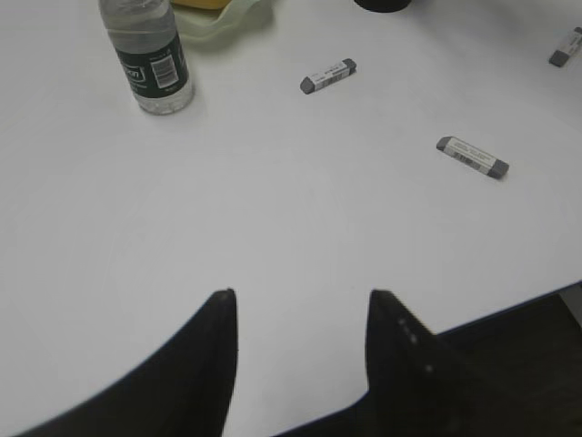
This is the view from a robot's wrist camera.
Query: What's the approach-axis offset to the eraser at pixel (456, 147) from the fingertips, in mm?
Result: Something like 308 mm.
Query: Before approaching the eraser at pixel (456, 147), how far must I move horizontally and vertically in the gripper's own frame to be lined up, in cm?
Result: Go 14.8 cm right and 3.0 cm down.
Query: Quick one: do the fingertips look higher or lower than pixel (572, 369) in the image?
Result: The fingertips are higher in the image.
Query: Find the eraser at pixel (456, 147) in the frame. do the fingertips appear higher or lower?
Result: In the frame, the fingertips appear lower than the eraser at pixel (456, 147).
